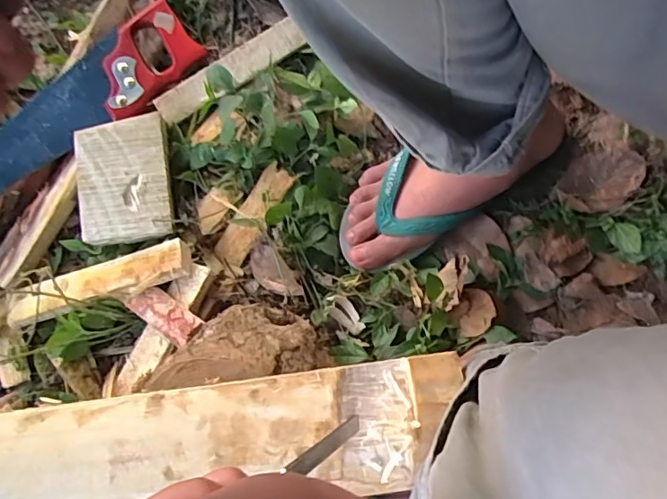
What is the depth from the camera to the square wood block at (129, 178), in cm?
56.9
